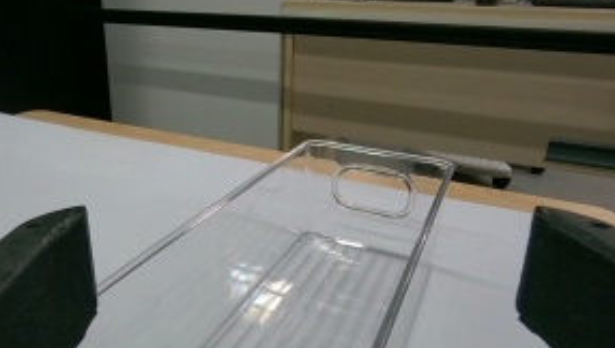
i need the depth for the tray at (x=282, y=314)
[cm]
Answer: About 26 cm.
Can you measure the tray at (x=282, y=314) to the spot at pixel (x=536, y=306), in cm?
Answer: About 19 cm.
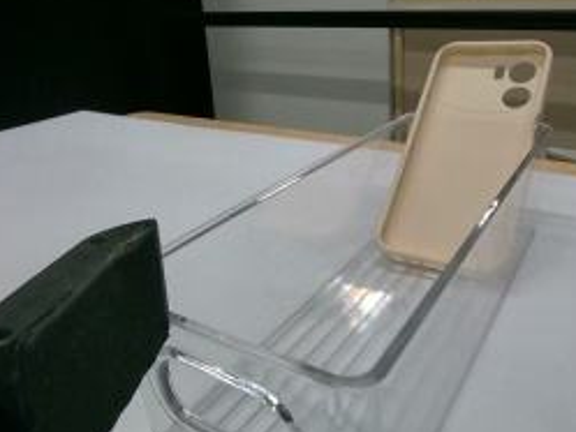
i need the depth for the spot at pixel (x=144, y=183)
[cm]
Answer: About 47 cm.
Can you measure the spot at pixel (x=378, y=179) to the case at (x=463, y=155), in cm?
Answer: About 6 cm.
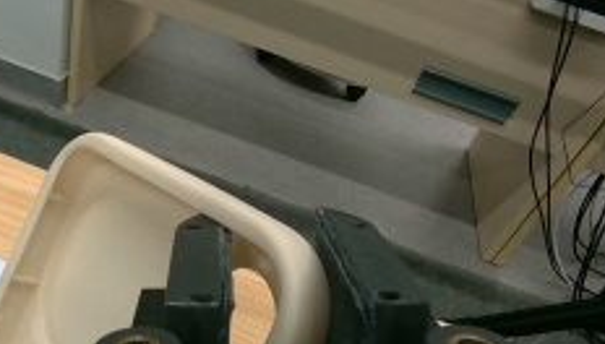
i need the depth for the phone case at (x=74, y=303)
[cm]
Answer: About 12 cm.
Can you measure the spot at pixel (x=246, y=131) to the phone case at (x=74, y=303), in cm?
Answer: About 155 cm.
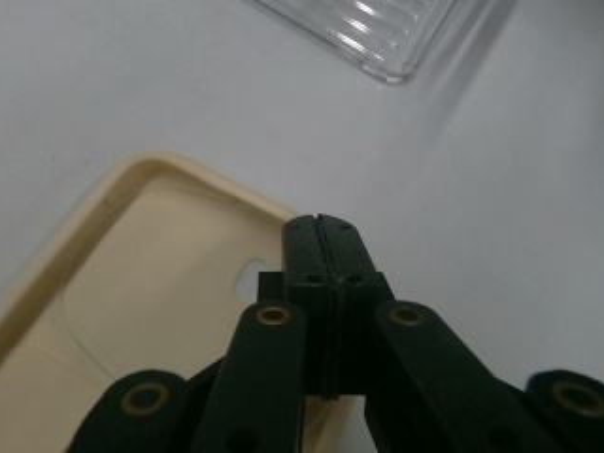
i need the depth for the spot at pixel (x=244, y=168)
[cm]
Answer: About 12 cm.
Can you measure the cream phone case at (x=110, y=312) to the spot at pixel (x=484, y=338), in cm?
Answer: About 10 cm.
